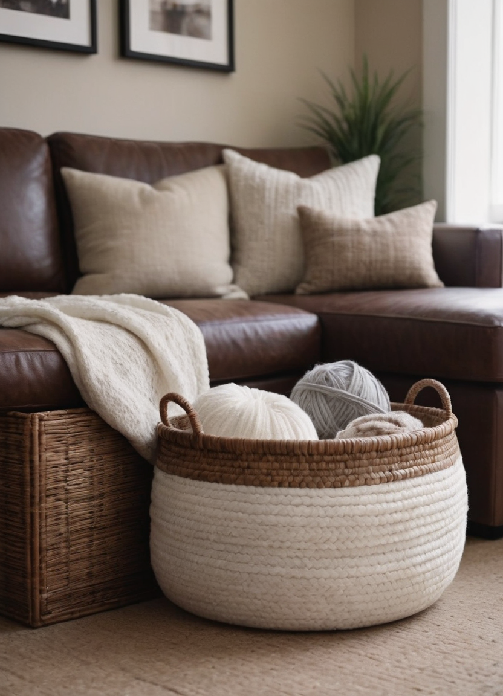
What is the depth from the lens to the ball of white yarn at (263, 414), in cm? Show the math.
Edge pixels: (194, 409), (308, 416)
Real span across the line of sight ≈ 20.1 cm
Apparent span = sqrt((308 - 194)^2 + (416 - 409)^2) = 114 px
Focal length ≈ 880 px
Distance from the camera = focal length * real span / apparent span = 880 * 20.1 / 114 = 155.2 cm
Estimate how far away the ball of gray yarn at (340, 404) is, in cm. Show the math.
Edge pixels: (303, 410), (375, 377)
Real span across the line of sight ≈ 16.0 cm
Apparent span = sqrt((375 - 303)^2 + (410 - 377)^2) = 79 px
Distance from the camera = focal length * real span / apparent span = 880 * 16.0 / 79 = 178.2 cm
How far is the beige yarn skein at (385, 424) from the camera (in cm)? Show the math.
Edge pixels: (336, 434), (423, 425)
Real span across the line of sight ≈ 15.7 cm
Apparent span = sqrt((423 - 336)^2 + (434 - 425)^2) = 87 px
Distance from the camera = focal length * real span / apparent span = 880 * 15.7 / 87 = 158.8 cm
